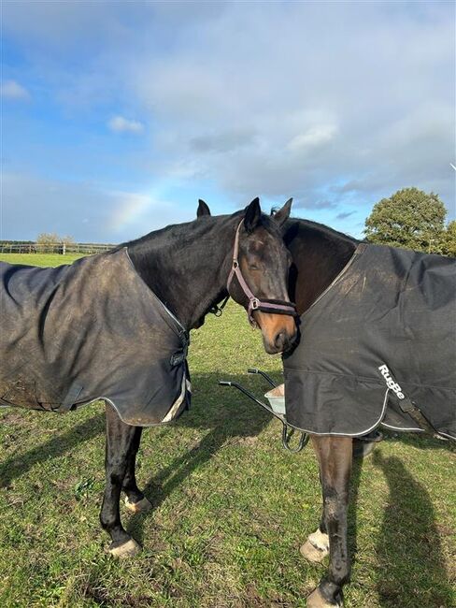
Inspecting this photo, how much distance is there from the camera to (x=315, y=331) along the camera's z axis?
277 centimetres

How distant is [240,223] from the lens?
296cm

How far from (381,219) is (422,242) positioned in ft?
14.1

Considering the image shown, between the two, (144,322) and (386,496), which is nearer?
(144,322)

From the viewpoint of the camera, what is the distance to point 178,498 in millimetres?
3799

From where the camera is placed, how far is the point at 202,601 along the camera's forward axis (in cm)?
267

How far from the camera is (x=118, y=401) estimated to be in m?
2.84

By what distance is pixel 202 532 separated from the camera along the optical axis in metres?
3.32

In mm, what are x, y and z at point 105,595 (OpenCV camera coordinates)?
(-846, 2003, 2695)

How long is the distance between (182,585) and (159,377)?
1.48 meters

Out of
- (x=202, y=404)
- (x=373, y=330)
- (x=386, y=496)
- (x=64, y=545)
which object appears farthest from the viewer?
(x=202, y=404)

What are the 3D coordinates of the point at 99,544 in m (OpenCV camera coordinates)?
(-1.03, 1.93, 3.14)

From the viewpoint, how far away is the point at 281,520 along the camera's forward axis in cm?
354

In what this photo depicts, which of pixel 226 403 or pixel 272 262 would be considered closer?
pixel 272 262

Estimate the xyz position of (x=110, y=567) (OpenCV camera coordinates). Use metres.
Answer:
(-0.88, 1.96, 2.93)

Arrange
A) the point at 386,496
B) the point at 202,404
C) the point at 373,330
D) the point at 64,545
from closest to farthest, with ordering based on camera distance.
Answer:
the point at 373,330, the point at 64,545, the point at 386,496, the point at 202,404

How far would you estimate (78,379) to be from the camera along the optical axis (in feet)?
9.61

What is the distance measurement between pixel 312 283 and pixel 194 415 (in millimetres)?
3586

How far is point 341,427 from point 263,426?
10.1ft

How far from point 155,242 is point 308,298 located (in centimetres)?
126

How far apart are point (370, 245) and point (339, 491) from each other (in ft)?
5.82

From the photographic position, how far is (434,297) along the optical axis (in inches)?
101

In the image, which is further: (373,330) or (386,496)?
(386,496)
